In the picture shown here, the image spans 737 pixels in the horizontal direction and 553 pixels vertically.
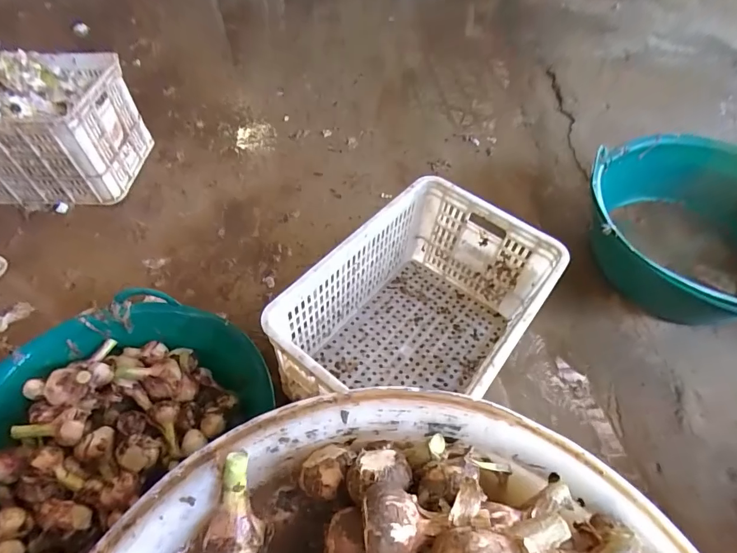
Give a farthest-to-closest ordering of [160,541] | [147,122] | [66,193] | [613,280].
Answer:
[147,122], [66,193], [613,280], [160,541]

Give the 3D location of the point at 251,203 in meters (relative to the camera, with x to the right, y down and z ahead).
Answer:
(-0.384, -0.240, 1.303)

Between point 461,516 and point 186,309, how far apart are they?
0.69 m

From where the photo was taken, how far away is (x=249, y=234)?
1.24 m

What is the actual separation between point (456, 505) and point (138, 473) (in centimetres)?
59.9

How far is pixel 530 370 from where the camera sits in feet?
3.17

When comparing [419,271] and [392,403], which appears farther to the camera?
[419,271]

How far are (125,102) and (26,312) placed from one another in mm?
759

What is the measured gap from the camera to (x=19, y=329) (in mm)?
1028

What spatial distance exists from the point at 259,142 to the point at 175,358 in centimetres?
105.3

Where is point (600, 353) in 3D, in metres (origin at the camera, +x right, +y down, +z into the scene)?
(0.575, 0.191, 0.985)

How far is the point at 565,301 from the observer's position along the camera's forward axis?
1070 millimetres

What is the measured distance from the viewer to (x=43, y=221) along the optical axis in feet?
4.05

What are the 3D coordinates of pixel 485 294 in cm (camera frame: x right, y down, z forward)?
(30.7, 4.8, 104.1)

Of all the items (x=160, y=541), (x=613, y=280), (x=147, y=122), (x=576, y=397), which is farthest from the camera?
(x=147, y=122)

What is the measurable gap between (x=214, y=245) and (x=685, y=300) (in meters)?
1.20

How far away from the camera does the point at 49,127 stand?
1053mm

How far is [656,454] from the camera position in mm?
830

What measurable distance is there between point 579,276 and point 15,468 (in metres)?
1.30

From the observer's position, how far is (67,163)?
45.19 inches

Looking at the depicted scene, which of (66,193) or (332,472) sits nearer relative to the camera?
(332,472)

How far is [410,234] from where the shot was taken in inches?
43.02
